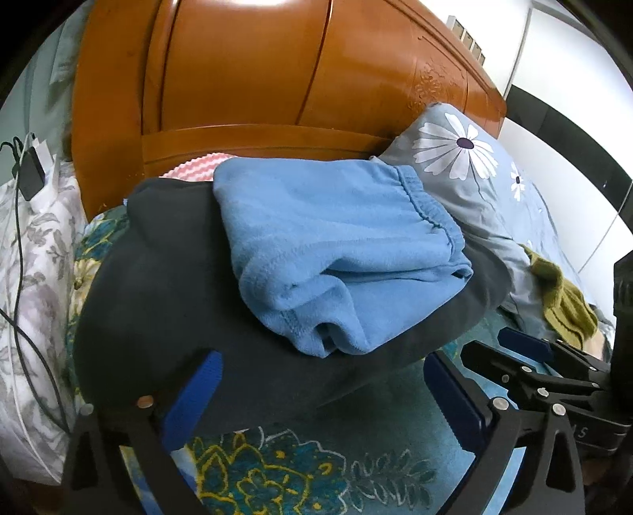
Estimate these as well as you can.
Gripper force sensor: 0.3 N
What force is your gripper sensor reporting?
0.3 N
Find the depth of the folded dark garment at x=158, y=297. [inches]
Around 4.3 inches
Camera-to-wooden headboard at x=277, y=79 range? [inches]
Around 12.2 inches
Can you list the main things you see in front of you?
Headboard, pillow, folded fabrics, bedding, cables, gripper parts
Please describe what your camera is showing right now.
A folded blue fabric item rests on a dark one on a bed with a glossy wooden headboard, with a daisy-patterned pillow to the right and black gripper parts in the foreground.
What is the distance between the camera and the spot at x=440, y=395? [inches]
Around 3.3 inches
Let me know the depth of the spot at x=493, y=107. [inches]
Around 27.9 inches
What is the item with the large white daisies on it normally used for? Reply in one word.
Sleeping
